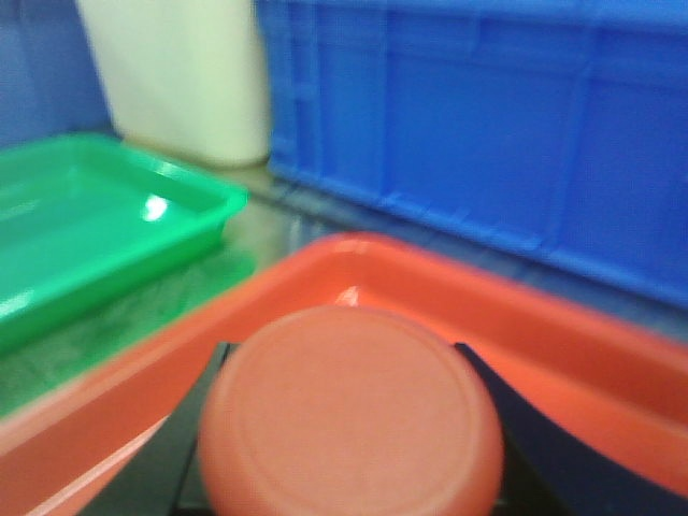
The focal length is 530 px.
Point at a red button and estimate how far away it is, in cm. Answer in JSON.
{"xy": [345, 411], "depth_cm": 7.6}
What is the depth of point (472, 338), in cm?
29.7
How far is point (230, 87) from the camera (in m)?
0.490
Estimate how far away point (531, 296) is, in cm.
28.3
